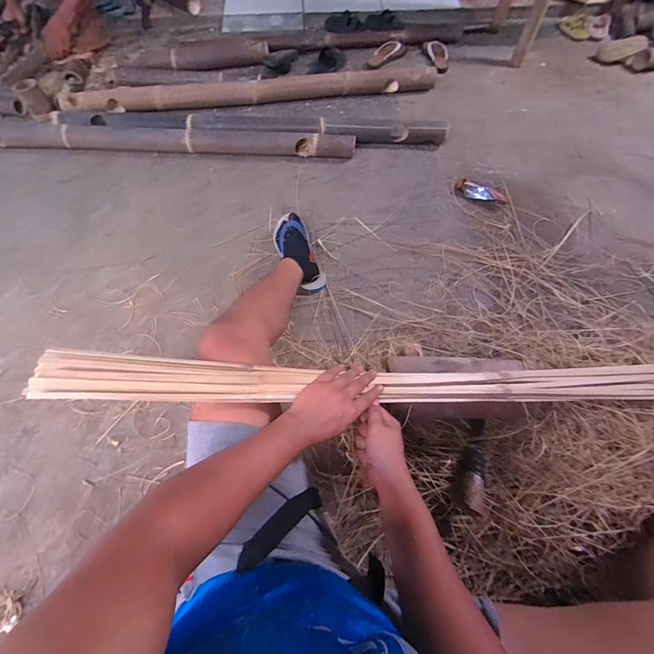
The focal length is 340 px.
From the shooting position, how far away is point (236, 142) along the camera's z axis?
118.8cm

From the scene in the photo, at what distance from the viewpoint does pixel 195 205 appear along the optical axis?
107.5cm

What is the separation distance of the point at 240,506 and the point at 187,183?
1081mm

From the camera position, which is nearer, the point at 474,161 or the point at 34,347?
the point at 34,347

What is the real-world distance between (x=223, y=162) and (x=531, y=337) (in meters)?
1.127

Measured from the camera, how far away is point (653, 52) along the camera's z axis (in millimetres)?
1371

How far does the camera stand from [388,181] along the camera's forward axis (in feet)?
3.973

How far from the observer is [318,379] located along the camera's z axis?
560mm

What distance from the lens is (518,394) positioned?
2.236 ft

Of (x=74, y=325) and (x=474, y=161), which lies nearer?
(x=74, y=325)

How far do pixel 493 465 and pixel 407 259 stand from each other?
1.971 feet

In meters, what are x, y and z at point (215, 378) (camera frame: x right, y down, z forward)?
(-0.173, 0.078, 0.505)

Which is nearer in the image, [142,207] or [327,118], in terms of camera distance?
[142,207]

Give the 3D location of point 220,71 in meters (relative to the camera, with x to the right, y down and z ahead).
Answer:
(-0.458, -1.087, 1.354)

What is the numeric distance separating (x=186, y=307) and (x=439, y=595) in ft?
2.728

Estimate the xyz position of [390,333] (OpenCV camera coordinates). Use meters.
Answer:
(0.172, 0.014, 0.947)

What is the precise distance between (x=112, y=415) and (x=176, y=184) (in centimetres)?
77.9

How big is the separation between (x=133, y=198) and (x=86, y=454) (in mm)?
801

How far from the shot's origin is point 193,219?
3.457ft

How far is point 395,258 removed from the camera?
106.3 cm

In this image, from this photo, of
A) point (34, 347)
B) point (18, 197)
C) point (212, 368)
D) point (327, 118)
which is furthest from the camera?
point (327, 118)

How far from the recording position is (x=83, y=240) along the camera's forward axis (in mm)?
987

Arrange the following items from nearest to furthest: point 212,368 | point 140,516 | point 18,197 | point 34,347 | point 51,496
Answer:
point 140,516
point 212,368
point 51,496
point 34,347
point 18,197
